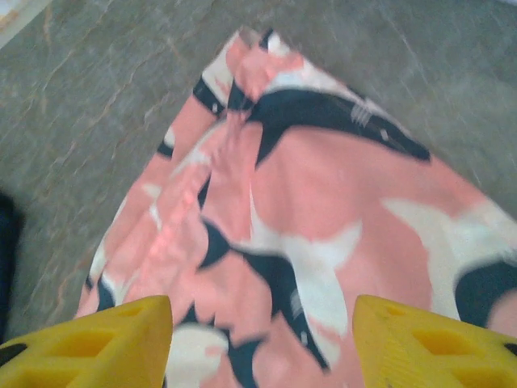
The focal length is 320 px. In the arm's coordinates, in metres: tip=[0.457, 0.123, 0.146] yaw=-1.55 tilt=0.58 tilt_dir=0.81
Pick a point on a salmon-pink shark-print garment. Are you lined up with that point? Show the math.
Salmon-pink shark-print garment: at (284, 201)
Going straight down, the gripper lands at: (340, 238)
Offset right in the image ≈ -0.037 m
Offset up in the image ≈ 0.023 m
Image right, in the arm's axes = (cos(yaw), sin(yaw)) = (cos(-1.55), sin(-1.55)) = (0.021, -1.000)
Image up, in the arm's axes = (-sin(yaw), cos(yaw)) = (1.000, 0.021)
Move = offset right × image right + offset up × image up = -0.037 × (0.021, -1.000) + 0.023 × (1.000, 0.021) = (0.022, 0.037) m
Target = tip + move = (0.457, 0.123) + (0.022, 0.037) = (0.479, 0.160) m
Distance to move = √(0.022² + 0.037²) = 0.043 m
Lined up (within 0.02 m)? 0.043 ≥ 0.02, so no
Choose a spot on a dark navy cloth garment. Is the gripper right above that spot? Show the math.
Dark navy cloth garment: at (11, 220)
Going straight down, the gripper lands at: (340, 238)
Offset right in the image ≈ -0.352 m
Offset up in the image ≈ -0.009 m, after correcting for the viewing angle (in raw pixels, the point is above the landing spot)
Image right, in the arm's axes = (cos(yaw), sin(yaw)) = (cos(-1.55), sin(-1.55)) = (0.021, -1.000)
Image up, in the arm's axes = (-sin(yaw), cos(yaw)) = (1.000, 0.021)
Move = offset right × image right + offset up × image up = -0.352 × (0.021, -1.000) + (-0.009) × (1.000, 0.021) = (-0.016, 0.352) m
Target = tip + move = (0.457, 0.123) + (-0.016, 0.352) = (0.441, 0.475) m
Distance to move = √((-0.016)² + 0.352²) = 0.352 m
Lined up (within 0.02 m)? 0.352 ≥ 0.02, so no
